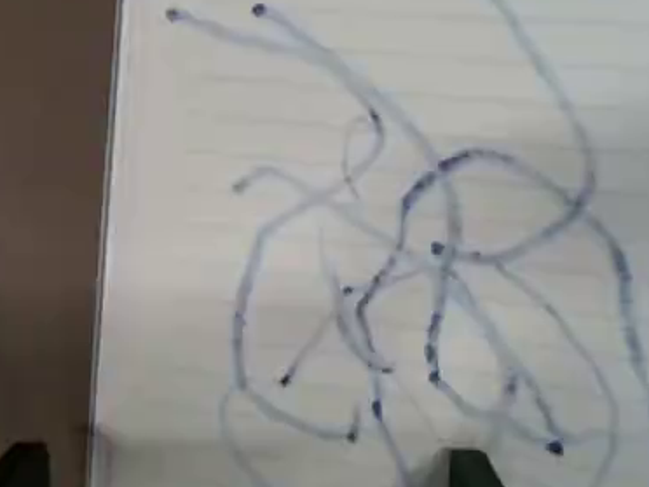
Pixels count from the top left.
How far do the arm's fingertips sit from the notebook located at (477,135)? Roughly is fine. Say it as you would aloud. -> Nine centimetres
